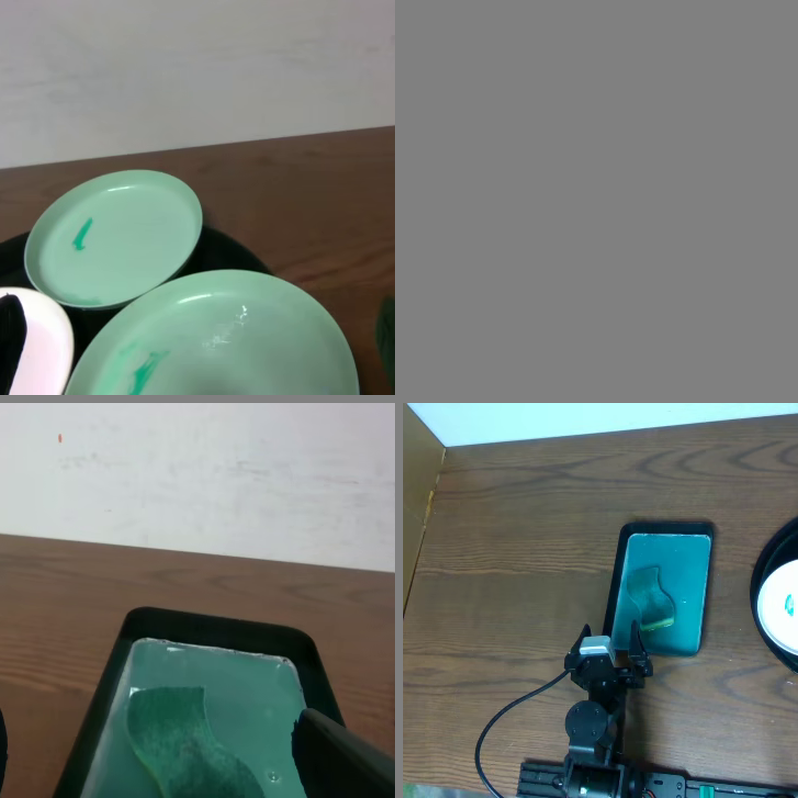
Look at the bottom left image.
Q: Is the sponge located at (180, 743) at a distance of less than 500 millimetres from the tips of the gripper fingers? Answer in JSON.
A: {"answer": true}
